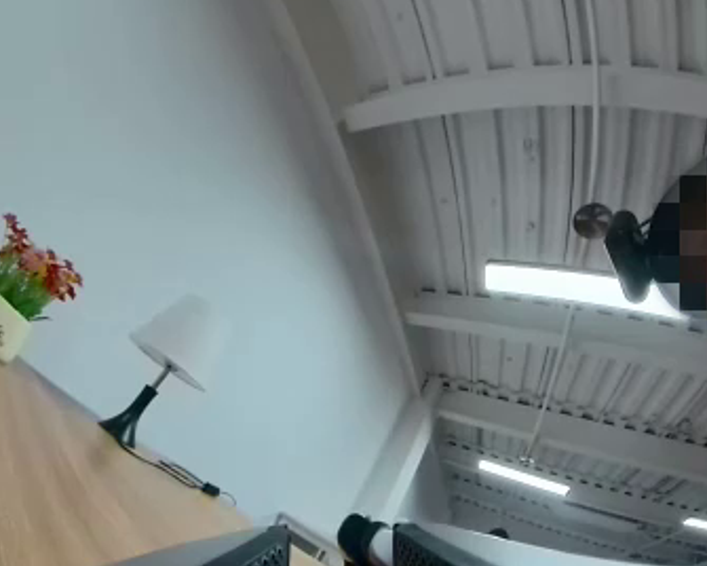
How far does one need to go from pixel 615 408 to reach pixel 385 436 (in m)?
2.533

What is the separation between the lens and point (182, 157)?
4.062ft

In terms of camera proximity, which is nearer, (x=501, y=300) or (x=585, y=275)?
(x=585, y=275)

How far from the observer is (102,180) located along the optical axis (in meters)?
0.973

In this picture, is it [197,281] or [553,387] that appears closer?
[197,281]

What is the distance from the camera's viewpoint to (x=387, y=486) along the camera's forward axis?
2.627 metres

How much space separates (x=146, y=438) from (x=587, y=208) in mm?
2292

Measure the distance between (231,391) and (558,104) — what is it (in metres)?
2.119

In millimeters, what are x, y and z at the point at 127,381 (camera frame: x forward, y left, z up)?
(1012, 871, -345)

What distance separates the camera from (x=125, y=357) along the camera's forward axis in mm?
1016

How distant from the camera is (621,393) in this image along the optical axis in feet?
8.460

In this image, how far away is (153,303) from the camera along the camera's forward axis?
3.705ft

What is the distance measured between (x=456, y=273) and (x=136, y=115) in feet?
8.163

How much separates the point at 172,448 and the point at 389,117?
2.061 metres

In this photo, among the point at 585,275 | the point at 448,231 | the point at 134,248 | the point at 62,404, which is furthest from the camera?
the point at 448,231

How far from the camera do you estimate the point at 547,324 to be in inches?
97.66

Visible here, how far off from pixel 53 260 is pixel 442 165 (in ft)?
7.386

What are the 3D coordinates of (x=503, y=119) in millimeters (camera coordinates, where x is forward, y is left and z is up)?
(1825, -894, 1009)

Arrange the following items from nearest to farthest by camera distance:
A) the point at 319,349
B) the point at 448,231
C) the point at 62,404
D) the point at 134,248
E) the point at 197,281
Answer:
the point at 62,404, the point at 134,248, the point at 197,281, the point at 319,349, the point at 448,231

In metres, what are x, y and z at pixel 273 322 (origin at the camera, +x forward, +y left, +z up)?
(1.679, 0.433, -0.204)

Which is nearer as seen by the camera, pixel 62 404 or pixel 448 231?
pixel 62 404

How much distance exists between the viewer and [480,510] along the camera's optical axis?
411.7 centimetres

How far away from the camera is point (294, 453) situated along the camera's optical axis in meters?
1.801
